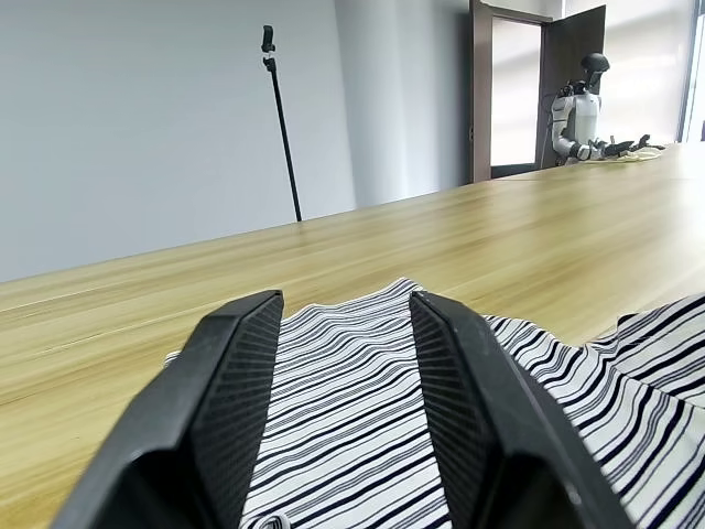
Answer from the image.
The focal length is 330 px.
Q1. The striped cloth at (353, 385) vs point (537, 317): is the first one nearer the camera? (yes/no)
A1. yes

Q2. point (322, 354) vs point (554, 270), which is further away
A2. point (554, 270)

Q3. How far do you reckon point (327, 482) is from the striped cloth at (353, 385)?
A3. 3in

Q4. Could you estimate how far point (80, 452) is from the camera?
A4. 9in

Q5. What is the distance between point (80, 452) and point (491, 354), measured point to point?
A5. 12in

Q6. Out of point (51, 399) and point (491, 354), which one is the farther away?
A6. point (51, 399)

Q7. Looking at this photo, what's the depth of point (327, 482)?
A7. 7in

